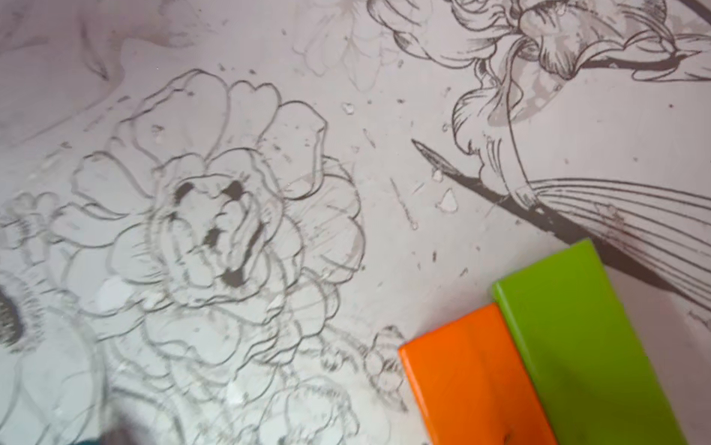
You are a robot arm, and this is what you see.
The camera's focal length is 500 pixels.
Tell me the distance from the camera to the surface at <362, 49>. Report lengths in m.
roughly 0.185 meters
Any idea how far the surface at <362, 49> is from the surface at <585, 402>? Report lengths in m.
roughly 0.131 meters
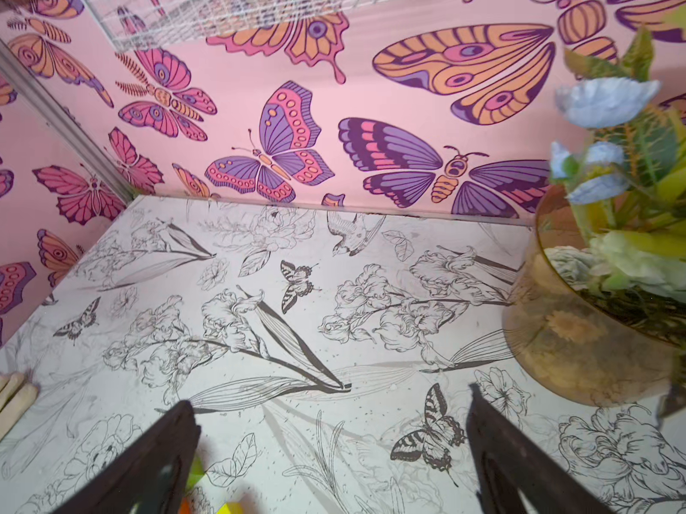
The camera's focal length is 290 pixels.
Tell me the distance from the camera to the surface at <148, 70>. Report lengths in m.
roughly 0.467 meters
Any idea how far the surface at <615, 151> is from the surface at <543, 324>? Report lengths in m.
roughly 0.144 meters
